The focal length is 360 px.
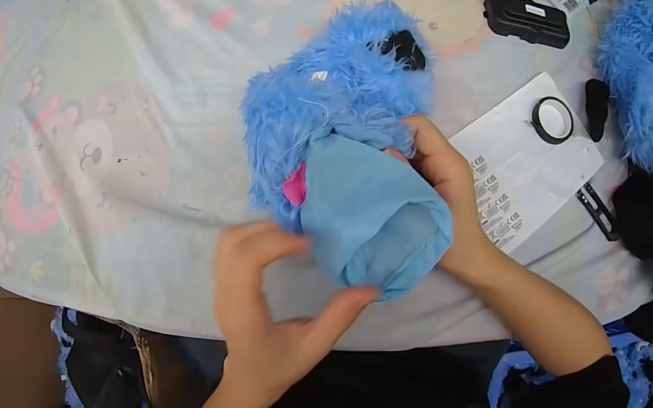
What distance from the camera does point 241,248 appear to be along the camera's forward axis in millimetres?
180

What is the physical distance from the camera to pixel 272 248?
184 mm

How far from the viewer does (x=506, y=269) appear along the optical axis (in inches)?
9.57

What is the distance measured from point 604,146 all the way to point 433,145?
0.848 ft

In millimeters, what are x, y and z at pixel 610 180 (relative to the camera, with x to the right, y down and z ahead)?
(309, -12, 302)

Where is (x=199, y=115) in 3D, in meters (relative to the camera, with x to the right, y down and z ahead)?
(-0.129, -0.089, 0.345)

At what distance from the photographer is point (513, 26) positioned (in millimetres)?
322

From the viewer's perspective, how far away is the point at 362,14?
0.926 feet

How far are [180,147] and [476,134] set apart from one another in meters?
0.291

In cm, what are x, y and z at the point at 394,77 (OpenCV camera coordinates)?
(5.6, -9.9, 27.5)

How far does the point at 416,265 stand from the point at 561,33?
323mm

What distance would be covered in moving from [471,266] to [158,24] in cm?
41.8

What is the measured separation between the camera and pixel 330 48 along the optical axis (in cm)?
29.8

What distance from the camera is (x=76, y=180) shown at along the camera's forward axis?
337 mm

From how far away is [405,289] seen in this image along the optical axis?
0.225 metres

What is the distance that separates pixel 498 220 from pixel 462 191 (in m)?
0.112

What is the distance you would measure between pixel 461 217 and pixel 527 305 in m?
0.099

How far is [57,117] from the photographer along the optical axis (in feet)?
1.165
